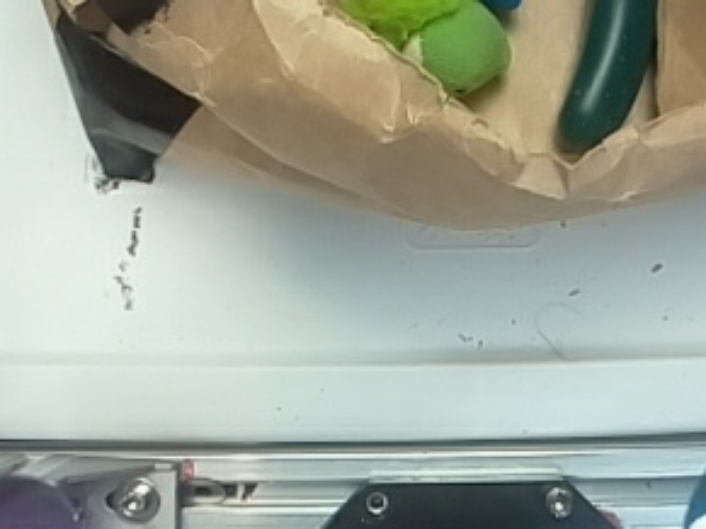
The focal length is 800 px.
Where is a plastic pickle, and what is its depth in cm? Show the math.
Location: (612, 47)
Edges: (582, 47), (653, 64)
Size in pixels = √((653 − 582)² + (64 − 47)²) = 73 px
True size ≈ 2.5 cm
Distance = focal length × true size ÷ size in pixels = 800 × 2.5 ÷ 73 = 27.4 cm
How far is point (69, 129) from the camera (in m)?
0.28
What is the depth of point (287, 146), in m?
0.18
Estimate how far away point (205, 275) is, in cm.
27.8
